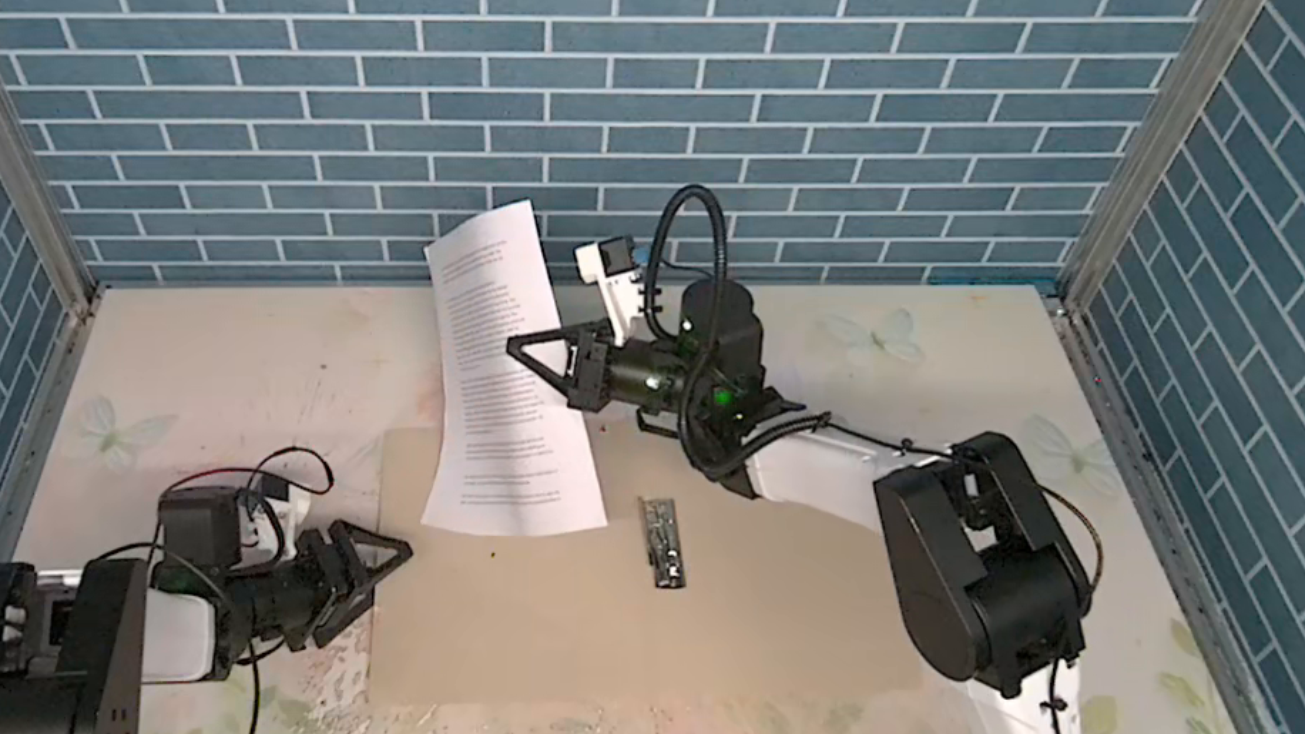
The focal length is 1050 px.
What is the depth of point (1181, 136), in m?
1.088
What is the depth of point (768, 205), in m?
1.194
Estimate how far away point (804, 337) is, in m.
1.219
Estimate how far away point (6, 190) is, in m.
1.130
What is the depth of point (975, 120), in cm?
110.4
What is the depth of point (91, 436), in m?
1.105
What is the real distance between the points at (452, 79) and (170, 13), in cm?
27.6
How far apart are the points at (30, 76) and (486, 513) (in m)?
0.640
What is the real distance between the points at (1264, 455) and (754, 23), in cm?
62.0
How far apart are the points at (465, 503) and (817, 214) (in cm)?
52.3
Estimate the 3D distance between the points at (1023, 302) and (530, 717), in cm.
78.0
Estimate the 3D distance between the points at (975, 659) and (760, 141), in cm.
66.6
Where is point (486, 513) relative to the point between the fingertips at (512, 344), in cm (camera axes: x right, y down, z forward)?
-2.7, 16.2, 6.9
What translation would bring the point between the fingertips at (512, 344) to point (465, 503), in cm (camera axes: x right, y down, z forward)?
-4.9, 15.5, 9.7
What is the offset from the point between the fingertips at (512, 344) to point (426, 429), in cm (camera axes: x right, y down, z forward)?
-9.5, 8.5, 16.4
